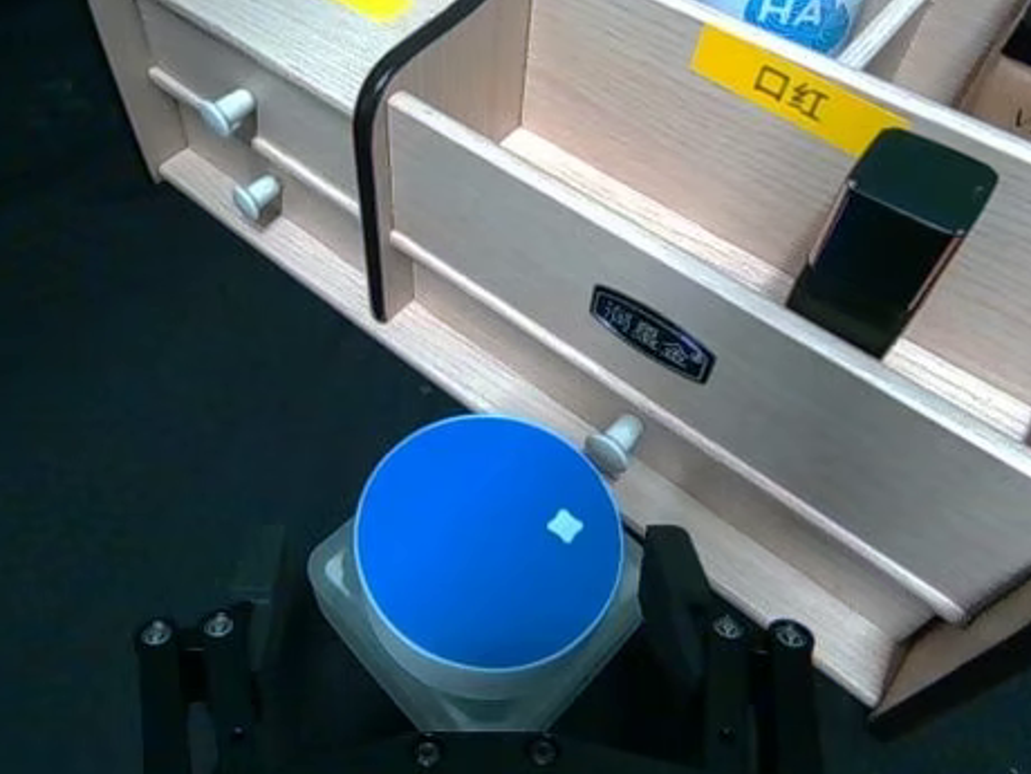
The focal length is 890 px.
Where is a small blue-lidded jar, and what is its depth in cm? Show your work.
Pixel: (491, 544)
Endpoints: (381, 686), (588, 456)
Size in pixels = √((588 - 381)² + (686 - 456)²) = 309 px
Actual size ≈ 6.6 cm
Depth = focal length × actual size / size in pixels = 890 × 6.6 / 309 = 19.0 cm
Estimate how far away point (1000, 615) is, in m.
0.160
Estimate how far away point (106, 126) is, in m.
0.338
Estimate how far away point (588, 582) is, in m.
0.168
